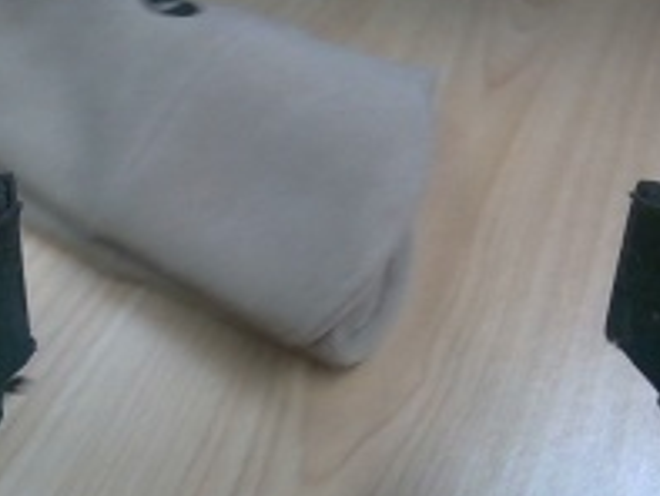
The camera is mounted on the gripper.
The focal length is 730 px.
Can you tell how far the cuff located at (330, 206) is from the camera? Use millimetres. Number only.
153
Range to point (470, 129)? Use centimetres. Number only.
20.5
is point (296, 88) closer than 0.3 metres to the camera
yes
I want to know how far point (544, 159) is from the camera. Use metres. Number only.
0.200
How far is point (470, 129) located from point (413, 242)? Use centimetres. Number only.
4.5
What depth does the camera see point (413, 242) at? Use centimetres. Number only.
18.0
